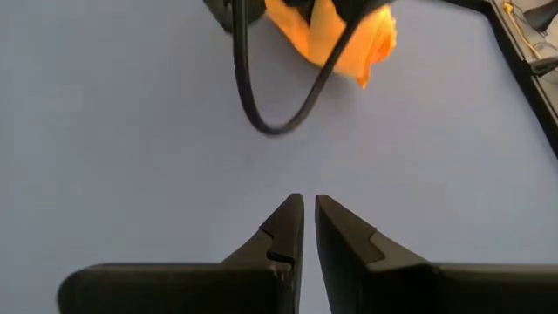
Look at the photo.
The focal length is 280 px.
[request] What's the approach-axis offset to the yellow towel at (370, 44) from the fingertips?
A) 36 cm
B) 19 cm
[reply] B) 19 cm
[request] For the yellow towel at (370, 44), what's the left/right correction for the gripper?
A) 7 cm left
B) 7 cm right
[reply] B) 7 cm right
[request] From the gripper's perspective, how far above or below its aim is the yellow towel at (370, 44)?
A) 6 cm up
B) 6 cm down
[reply] A) 6 cm up
